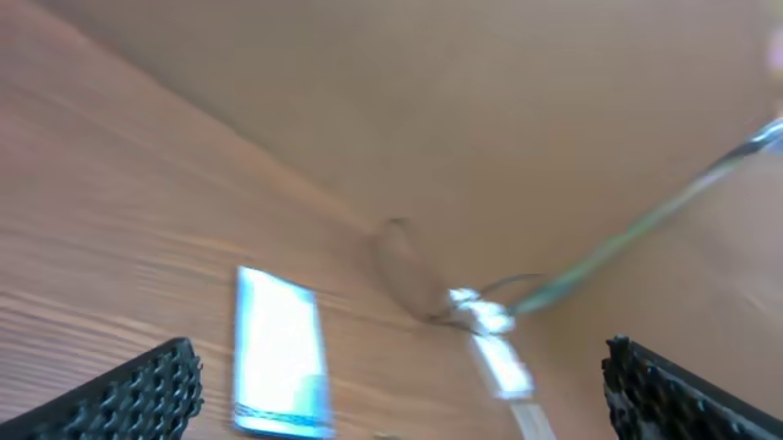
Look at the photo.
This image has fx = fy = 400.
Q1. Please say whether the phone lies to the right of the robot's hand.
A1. no

